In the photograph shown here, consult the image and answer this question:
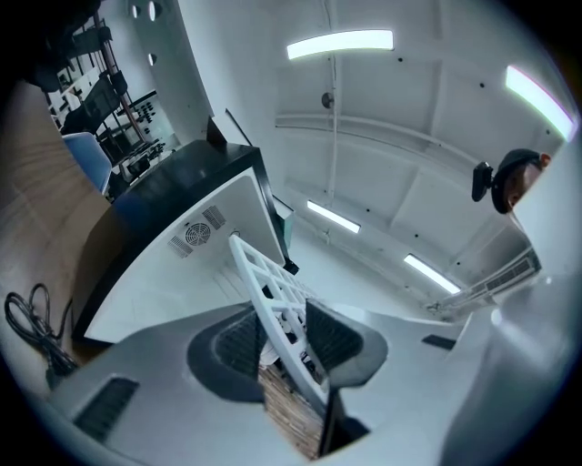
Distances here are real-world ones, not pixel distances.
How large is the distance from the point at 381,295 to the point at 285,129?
4.322 m

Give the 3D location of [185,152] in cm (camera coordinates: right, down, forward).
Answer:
(-25.5, -19.5, 25.8)

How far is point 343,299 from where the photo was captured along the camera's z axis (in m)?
2.825

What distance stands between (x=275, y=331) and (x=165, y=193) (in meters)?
0.215

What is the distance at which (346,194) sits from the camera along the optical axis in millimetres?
2706

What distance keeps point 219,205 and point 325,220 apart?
3195 mm

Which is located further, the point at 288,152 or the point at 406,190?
the point at 288,152

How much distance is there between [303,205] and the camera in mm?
3635

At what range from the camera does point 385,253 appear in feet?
8.645

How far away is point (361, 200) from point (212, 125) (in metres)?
2.837

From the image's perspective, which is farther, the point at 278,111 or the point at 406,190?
the point at 278,111

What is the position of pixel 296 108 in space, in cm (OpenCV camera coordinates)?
(9.6, -230.5, 204.8)

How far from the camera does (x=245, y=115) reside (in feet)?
6.650

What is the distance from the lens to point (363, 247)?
300.8 centimetres

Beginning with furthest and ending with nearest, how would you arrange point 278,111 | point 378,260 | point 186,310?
point 378,260 > point 278,111 > point 186,310

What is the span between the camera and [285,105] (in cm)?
210.3

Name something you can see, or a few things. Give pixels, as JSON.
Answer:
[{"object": "white ceiling", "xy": [409, 118]}]

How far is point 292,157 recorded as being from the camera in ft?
9.821
